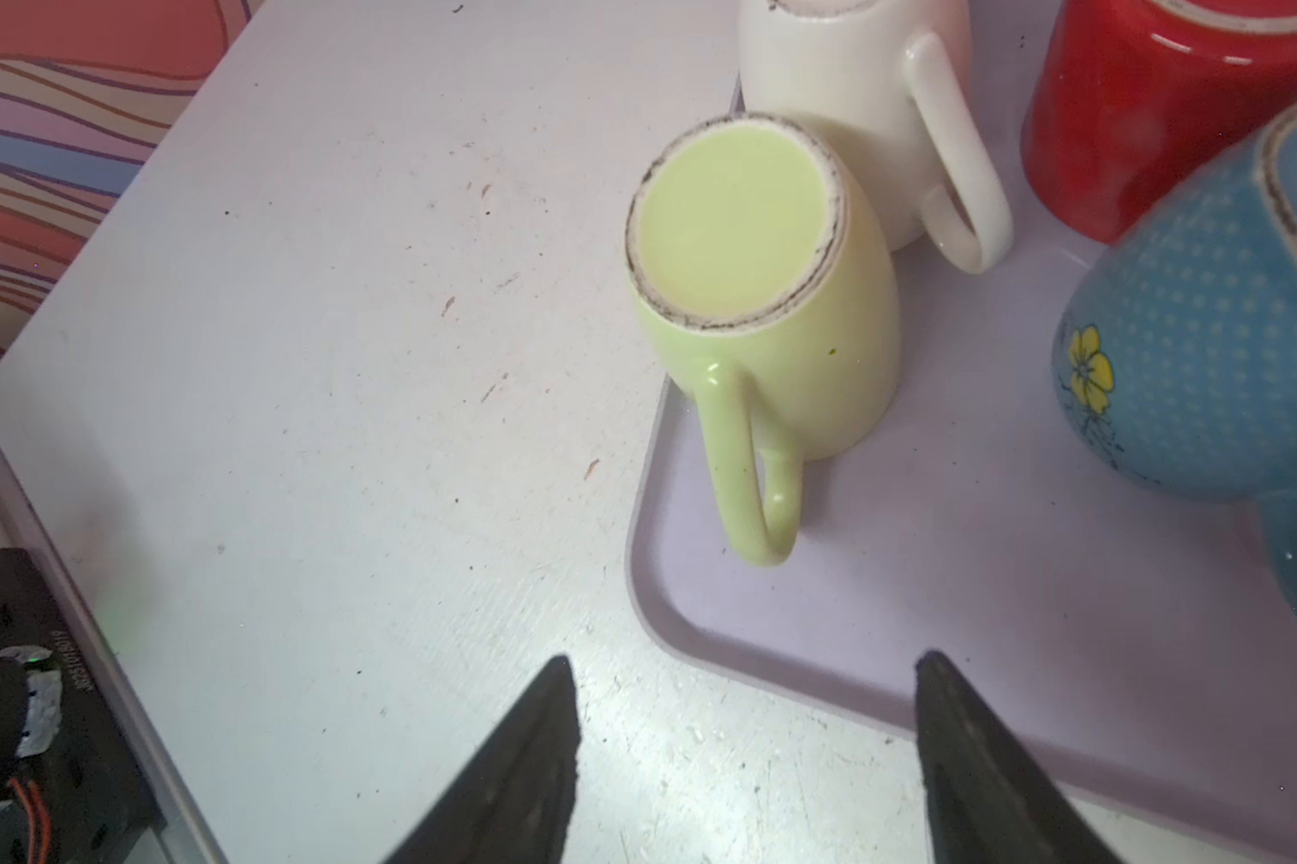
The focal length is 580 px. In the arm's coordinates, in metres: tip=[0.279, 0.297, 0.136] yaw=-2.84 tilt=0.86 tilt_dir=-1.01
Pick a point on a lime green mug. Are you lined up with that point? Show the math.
Lime green mug: at (759, 264)
Going straight down, the gripper lands at: (826, 629)
Error right in the picture ≈ 0.003 m
Error up in the picture ≈ 0.081 m
Picture right, in the arm's axes = (cos(yaw), sin(yaw)) = (cos(-2.84), sin(-2.84)) = (-0.955, -0.297)
Picture up, in the arm's axes = (-sin(yaw), cos(yaw)) = (0.297, -0.955)
Move = error right · picture right + error up · picture up = 0.003 · (-0.955, -0.297) + 0.081 · (0.297, -0.955) = (0.021, -0.078) m
Goal = tip + move = (0.279, 0.297) + (0.021, -0.078) = (0.300, 0.219) m
Length of the move = √(0.021² + (-0.078)²) = 0.081 m
Lined up (within 0.02 m)? 0.081 ≥ 0.02, so no
